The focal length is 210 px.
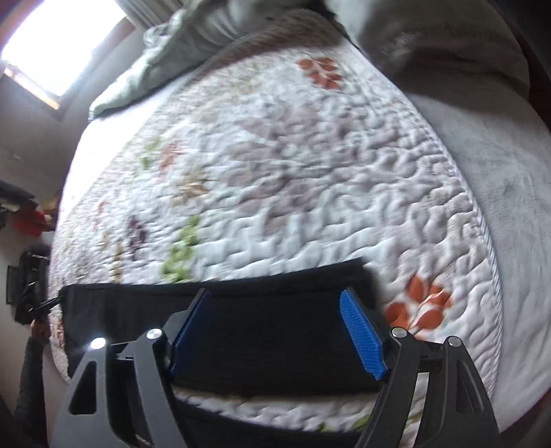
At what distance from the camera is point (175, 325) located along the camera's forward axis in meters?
0.072

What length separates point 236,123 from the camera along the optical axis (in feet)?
0.912

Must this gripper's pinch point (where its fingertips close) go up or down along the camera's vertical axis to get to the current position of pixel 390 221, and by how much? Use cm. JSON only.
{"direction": "up", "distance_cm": 4.7}

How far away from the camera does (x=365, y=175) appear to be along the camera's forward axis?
190mm

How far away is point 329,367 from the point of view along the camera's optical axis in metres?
0.129

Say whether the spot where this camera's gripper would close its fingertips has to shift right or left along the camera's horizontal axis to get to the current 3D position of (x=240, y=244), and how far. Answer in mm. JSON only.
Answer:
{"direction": "left", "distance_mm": 39}

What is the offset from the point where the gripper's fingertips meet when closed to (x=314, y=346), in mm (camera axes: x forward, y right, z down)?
(8, 27, 47)

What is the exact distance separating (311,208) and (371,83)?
0.657 feet

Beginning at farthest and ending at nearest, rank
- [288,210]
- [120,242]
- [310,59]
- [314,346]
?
1. [120,242]
2. [310,59]
3. [288,210]
4. [314,346]

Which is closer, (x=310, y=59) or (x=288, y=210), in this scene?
(x=288, y=210)

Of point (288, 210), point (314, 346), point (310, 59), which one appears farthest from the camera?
point (310, 59)

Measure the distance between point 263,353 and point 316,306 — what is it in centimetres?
6.0

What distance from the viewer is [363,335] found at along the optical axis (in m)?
0.076

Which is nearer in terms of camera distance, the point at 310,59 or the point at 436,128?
the point at 436,128

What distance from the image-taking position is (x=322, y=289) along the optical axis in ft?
0.475

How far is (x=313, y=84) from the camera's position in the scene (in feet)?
0.797

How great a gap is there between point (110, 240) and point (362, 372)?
1.634ft

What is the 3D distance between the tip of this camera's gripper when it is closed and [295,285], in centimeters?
2.6

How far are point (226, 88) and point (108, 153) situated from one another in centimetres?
61.0

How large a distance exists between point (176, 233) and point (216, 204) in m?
0.076

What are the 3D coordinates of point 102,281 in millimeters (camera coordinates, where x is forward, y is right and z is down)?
(343, -391, 110)

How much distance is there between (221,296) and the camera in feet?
0.569

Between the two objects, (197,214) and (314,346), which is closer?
(314,346)

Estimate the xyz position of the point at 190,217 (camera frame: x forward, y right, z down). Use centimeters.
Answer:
(26.2, -11.2, -2.0)

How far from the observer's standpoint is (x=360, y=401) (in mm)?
126

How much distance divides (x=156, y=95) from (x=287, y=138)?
0.620 metres

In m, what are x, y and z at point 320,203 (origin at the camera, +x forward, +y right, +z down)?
(0.200, 0.044, -0.028)
